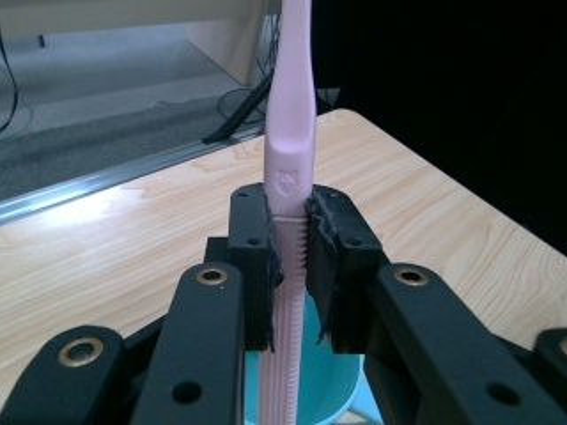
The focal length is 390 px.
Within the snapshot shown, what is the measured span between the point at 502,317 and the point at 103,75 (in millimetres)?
1731

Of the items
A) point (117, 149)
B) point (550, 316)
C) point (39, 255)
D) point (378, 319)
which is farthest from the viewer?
point (117, 149)

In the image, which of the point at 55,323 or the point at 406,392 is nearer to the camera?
the point at 406,392

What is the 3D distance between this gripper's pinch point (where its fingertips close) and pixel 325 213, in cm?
2.1

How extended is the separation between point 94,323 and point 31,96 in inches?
58.89

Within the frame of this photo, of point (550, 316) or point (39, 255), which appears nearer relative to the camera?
point (39, 255)

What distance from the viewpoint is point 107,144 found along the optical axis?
1.314 metres

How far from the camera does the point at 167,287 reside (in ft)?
0.983

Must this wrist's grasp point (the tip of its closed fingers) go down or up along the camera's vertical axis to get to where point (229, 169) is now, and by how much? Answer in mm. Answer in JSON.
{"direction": "up", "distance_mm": 50}

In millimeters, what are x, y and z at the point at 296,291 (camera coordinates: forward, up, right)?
(107, -22, 3)

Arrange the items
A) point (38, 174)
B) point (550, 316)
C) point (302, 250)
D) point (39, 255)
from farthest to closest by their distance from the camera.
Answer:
point (38, 174) → point (550, 316) → point (39, 255) → point (302, 250)

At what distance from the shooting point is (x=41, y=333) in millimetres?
248

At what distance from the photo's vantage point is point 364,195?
1.478 ft

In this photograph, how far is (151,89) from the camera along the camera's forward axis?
5.336 feet

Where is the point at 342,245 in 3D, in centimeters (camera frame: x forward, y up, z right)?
(8.0, -0.7, 1.2)

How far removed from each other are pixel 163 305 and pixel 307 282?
0.216 m

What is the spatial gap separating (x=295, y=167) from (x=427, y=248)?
0.352m

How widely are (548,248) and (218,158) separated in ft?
1.290

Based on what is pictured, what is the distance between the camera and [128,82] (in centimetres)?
162.3

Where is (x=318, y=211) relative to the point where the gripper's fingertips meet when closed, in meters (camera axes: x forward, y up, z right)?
(-0.014, 0.002, 0.009)

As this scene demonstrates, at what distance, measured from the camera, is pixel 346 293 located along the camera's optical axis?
82mm

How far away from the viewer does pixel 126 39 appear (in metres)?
1.894

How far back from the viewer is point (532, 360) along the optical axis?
0.065 meters

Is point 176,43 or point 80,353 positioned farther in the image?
point 176,43

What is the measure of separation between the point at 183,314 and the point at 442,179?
1.670 feet

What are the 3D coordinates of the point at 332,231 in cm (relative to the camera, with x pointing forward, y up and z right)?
(8.7, -0.4, 1.1)

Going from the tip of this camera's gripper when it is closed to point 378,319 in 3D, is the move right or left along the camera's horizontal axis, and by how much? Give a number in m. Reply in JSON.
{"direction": "right", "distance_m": 0.019}
